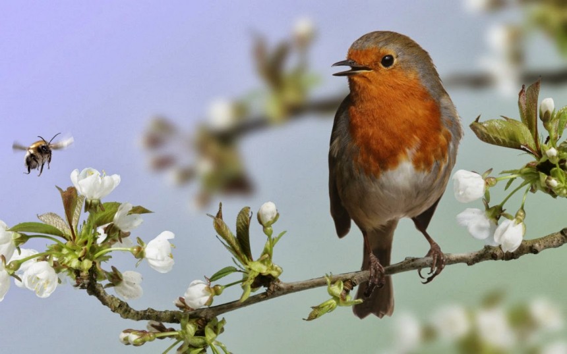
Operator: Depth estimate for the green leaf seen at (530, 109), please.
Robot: 42.5 cm.
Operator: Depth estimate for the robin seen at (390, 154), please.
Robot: 46.4 cm.
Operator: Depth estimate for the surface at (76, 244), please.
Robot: 40.3 cm.
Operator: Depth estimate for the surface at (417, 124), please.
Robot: 46.3 cm.
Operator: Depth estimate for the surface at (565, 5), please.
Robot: 54.1 cm.
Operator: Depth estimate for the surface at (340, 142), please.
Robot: 47.8 cm.
